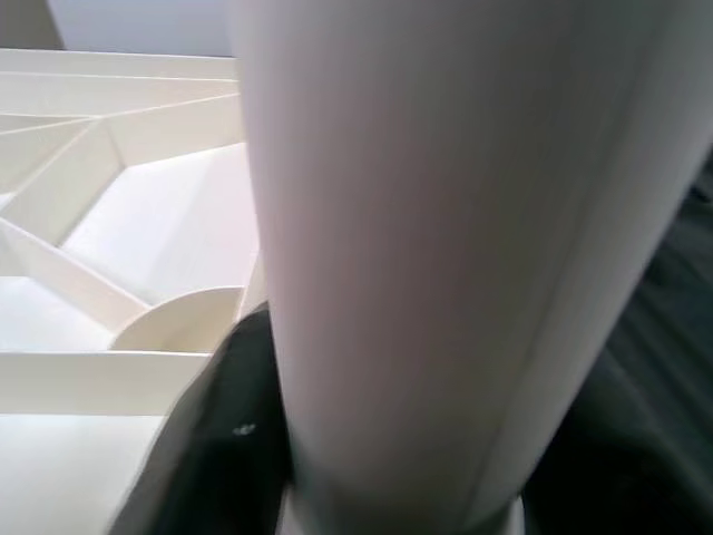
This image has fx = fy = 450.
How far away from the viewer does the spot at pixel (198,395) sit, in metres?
Somewhere near 0.060 metres.
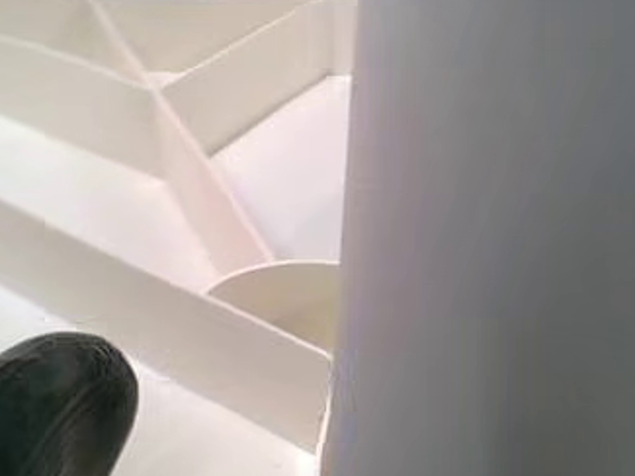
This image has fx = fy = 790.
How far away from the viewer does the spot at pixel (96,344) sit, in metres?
Somewhere near 0.090 metres.
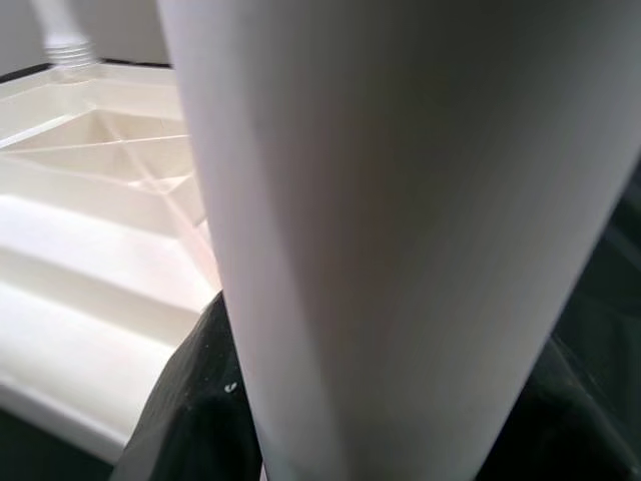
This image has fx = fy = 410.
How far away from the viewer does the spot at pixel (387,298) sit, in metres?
Somewhere near 0.052 metres.
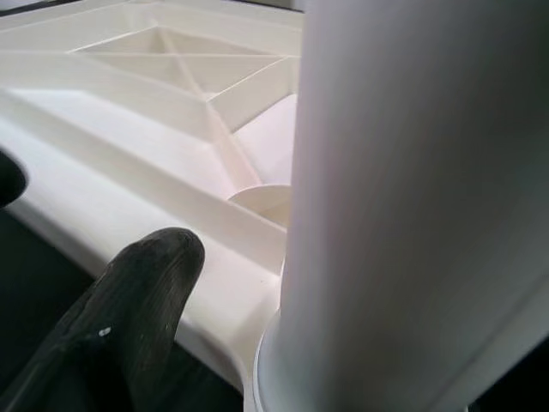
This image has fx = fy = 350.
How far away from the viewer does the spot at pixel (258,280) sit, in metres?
Somewhere near 0.117 metres.
